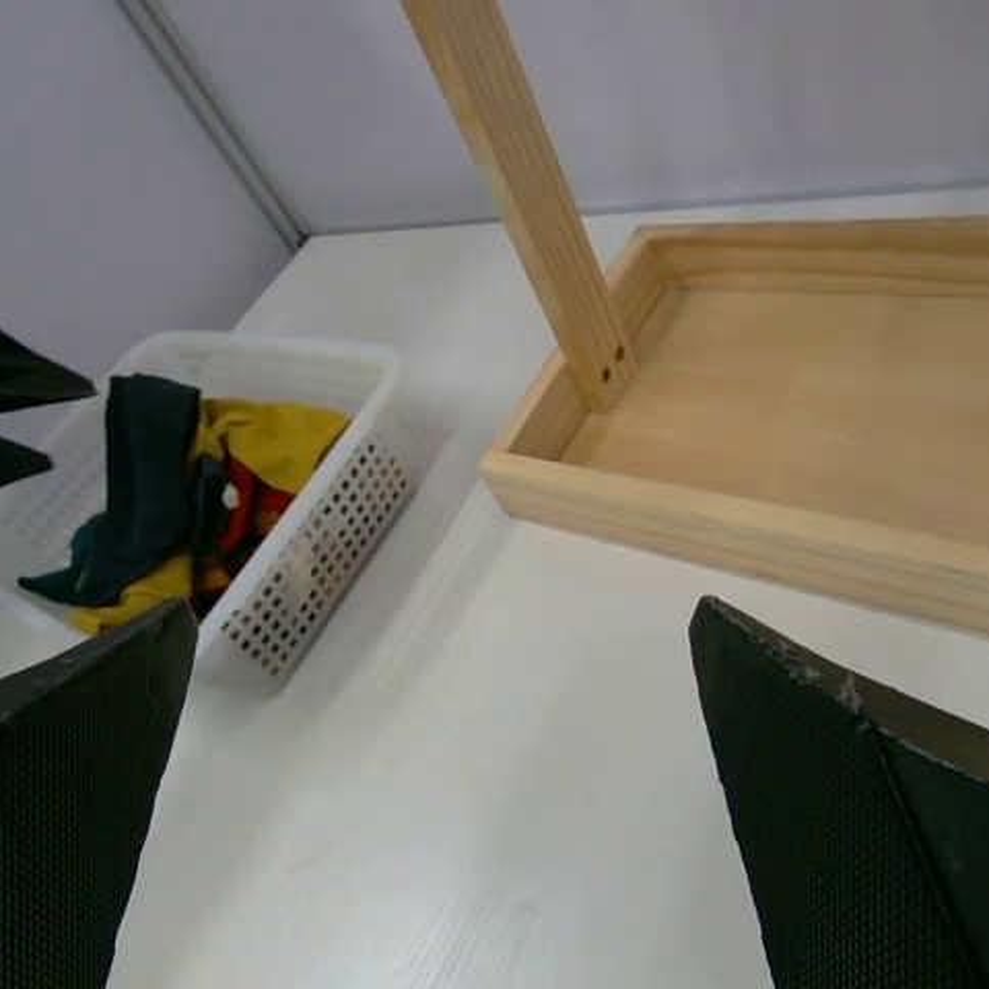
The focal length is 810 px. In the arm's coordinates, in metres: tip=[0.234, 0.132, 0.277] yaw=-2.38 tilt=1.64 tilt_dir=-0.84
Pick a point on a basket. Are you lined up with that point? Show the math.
Basket: at (264, 623)
Where the gripper would land if lowered vertically: (727, 974)
Offset right in the picture ≈ -0.218 m
Offset up in the picture ≈ 0.200 m
Picture right, in the arm's axes = (cos(yaw), sin(yaw)) = (cos(-2.38), sin(-2.38)) = (-0.724, -0.690)
Picture up, in the arm's axes = (-sin(yaw), cos(yaw)) = (0.690, -0.724)
Move = offset right * picture right + offset up * picture up = -0.218 * (-0.724, -0.690) + 0.200 * (0.690, -0.724) = (0.296, 0.006) m
New position = tip + move = (0.234, 0.132) + (0.296, 0.006) = (0.530, 0.138) m
Distance to move = sqrt(0.296^2 + 0.006^2) = 0.296 m
Lined up (within 0.02 m)? 0.296 >= 0.02, so no
